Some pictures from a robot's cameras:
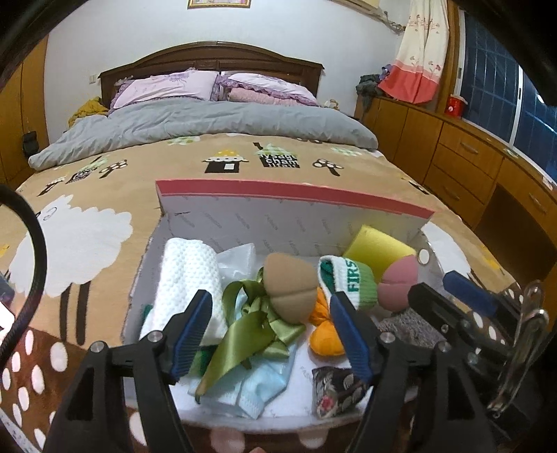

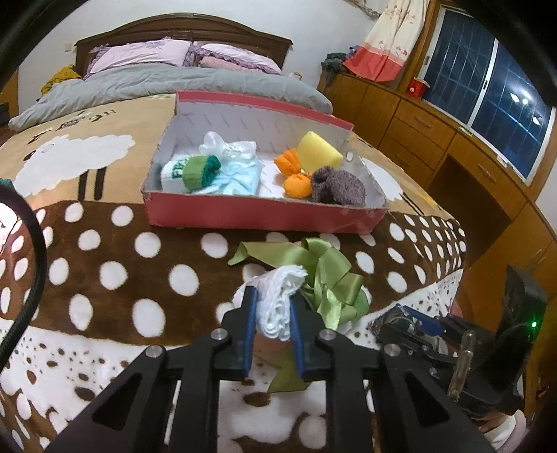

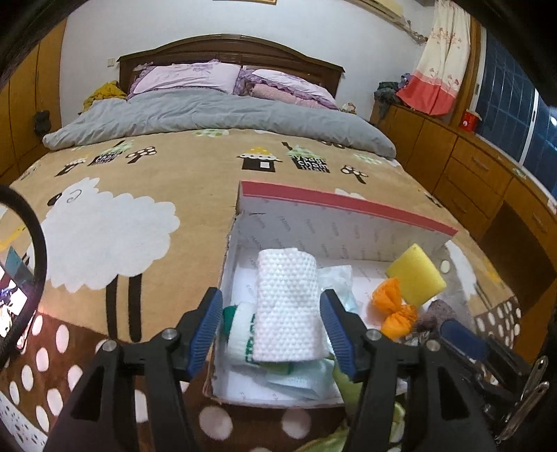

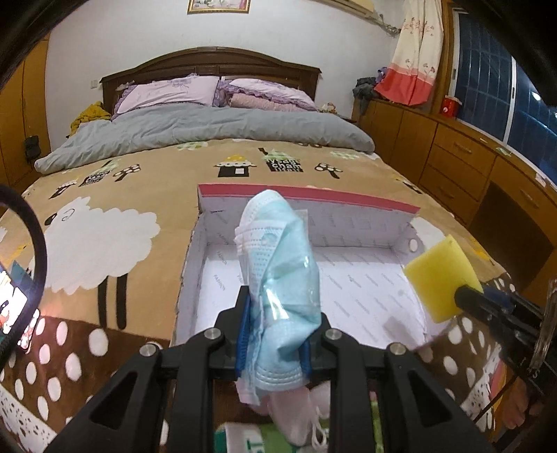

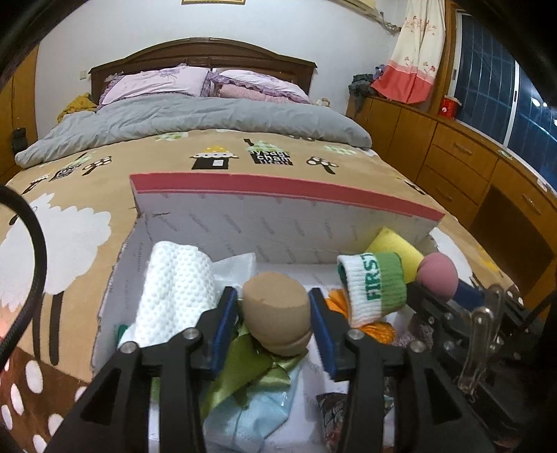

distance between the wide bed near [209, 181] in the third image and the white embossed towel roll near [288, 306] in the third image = 314 mm
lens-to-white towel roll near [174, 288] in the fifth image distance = 109 mm
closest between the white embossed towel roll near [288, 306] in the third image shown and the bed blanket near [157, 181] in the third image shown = The white embossed towel roll
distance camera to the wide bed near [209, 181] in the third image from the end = 382 mm
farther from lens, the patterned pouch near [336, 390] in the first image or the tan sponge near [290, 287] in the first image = The tan sponge
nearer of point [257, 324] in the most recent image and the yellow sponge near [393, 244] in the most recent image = Point [257, 324] in the most recent image
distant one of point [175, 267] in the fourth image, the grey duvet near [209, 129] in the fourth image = The grey duvet near [209, 129] in the fourth image
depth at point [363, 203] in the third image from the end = 189 mm
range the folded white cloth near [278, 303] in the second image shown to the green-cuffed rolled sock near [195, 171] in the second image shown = 158 mm
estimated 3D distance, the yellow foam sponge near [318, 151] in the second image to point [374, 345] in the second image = 256 mm
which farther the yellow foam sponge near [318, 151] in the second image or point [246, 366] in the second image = The yellow foam sponge near [318, 151] in the second image
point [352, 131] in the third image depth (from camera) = 774 mm
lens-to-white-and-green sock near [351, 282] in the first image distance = 170 mm
